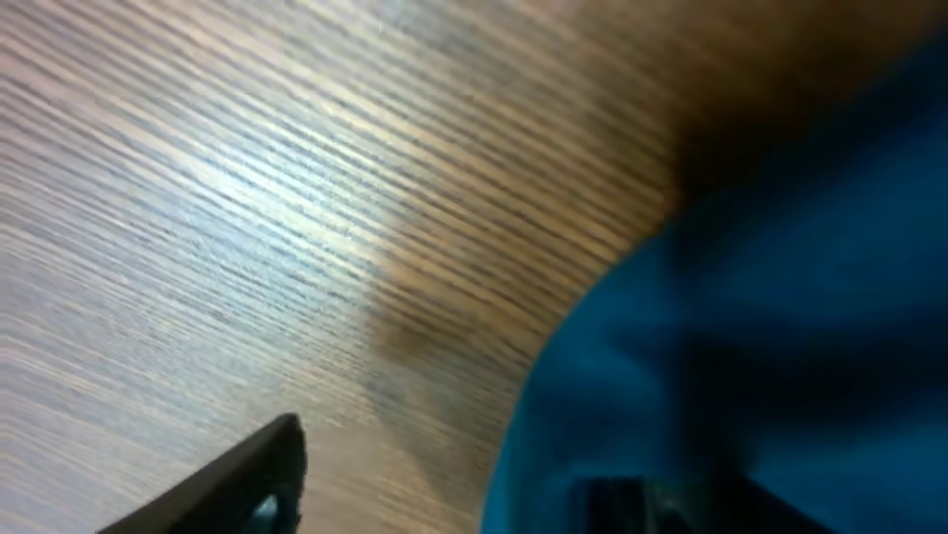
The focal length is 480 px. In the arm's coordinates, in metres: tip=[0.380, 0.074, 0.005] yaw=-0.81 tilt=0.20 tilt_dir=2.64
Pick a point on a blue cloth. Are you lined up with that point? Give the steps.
Blue cloth: pixel (759, 334)
Spot straight below the gripper: (483, 384)
Error right in the picture ~ 0.050 m
Error up in the picture ~ 0.026 m
Picture right, in the arm's axes = (cos(yaw), sin(yaw)) = (cos(-0.81), sin(-0.81)) = (0.689, -0.724)
Picture up, in the arm's axes = (-sin(yaw), cos(yaw)) = (0.724, 0.689)
Move = error right * picture right + error up * picture up = 0.050 * (0.689, -0.724) + 0.026 * (0.724, 0.689) = (0.053, -0.018) m
Goal = tip + move = (0.380, 0.074) + (0.053, -0.018) = (0.433, 0.056) m
Distance to move = sqrt(0.053**2 + (-0.018)**2) = 0.056 m
Lined up (within 0.02 m)? 0.056 >= 0.02, so no
